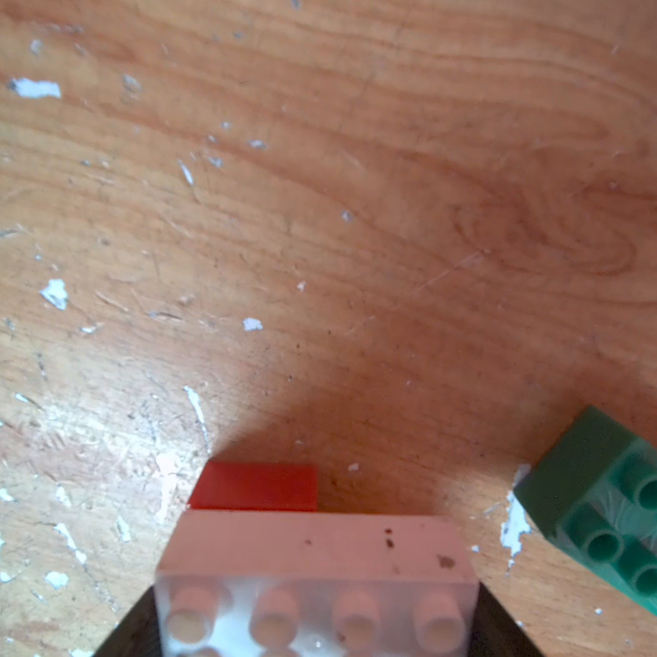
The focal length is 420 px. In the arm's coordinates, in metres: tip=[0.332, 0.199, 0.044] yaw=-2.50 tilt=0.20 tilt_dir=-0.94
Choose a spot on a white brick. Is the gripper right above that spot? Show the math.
White brick: at (314, 554)
Going straight down, the gripper lands at: (320, 607)
Error right in the image ~ -0.001 m
Error up in the image ~ 0.018 m
Image right, in the arm's axes = (cos(yaw), sin(yaw)) = (cos(-2.50), sin(-2.50)) = (-0.801, -0.598)
Image up, in the arm's axes = (-sin(yaw), cos(yaw)) = (0.598, -0.801)
Move = error right * image right + error up * image up = -0.001 * (-0.801, -0.598) + 0.018 * (0.598, -0.801) = (0.012, -0.014) m
New position = tip + move = (0.332, 0.199) + (0.012, -0.014) = (0.344, 0.185) m
Distance to move = sqrt(0.012**2 + (-0.014)**2) = 0.018 m
Lined up (within 0.02 m)? 0.018 < 0.02, so yes
